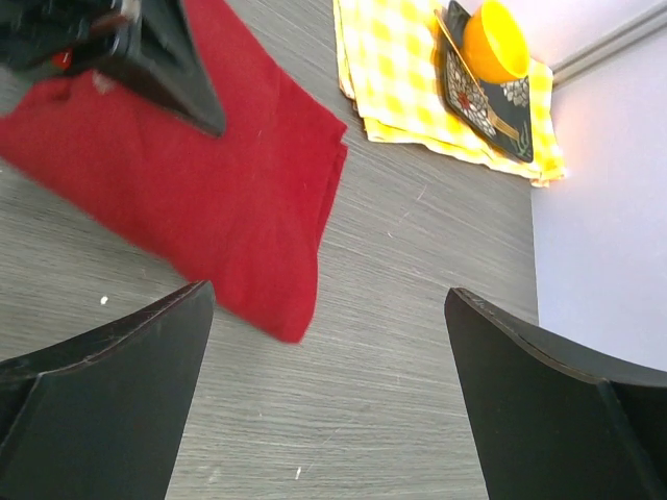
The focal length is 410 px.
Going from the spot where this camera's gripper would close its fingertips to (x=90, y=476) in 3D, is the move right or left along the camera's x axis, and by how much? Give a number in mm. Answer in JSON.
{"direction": "left", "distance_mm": 45}

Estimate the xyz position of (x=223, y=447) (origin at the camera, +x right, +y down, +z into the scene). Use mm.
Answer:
(-76, 135, 276)

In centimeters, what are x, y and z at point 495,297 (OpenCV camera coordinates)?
(19.8, 5.9, 50.3)

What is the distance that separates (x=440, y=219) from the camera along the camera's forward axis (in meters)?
0.474

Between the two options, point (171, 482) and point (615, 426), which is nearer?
point (615, 426)

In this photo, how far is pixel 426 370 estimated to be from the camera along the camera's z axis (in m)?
0.406

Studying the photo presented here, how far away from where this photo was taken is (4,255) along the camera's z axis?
0.757ft

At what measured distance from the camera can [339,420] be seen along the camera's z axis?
33.4 cm

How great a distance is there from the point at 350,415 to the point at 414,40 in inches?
17.57

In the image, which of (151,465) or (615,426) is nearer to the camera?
(615,426)

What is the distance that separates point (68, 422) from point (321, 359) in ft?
0.908

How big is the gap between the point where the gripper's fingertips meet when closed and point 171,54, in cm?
14.4

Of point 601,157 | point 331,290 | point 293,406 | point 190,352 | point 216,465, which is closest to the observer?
point 190,352

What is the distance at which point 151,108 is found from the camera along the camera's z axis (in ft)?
0.676

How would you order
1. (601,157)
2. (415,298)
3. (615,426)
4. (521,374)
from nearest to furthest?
1. (615,426)
2. (521,374)
3. (415,298)
4. (601,157)

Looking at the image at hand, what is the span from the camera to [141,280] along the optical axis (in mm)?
270

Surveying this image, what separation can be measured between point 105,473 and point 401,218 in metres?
0.381

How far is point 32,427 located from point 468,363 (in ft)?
0.359

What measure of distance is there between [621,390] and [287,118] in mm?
333

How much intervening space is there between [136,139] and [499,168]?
49.0cm

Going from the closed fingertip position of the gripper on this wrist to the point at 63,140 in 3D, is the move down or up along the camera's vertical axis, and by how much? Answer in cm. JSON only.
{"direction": "up", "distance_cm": 6.7}

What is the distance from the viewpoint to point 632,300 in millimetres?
501

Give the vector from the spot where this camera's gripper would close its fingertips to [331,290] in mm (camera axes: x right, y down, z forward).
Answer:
(0, 18, 211)

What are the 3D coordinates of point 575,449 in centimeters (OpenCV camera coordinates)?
(4.2, 3.5, 7.1)

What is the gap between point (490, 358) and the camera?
10.9 centimetres

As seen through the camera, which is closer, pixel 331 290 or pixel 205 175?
pixel 205 175

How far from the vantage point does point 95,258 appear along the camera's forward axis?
258 millimetres
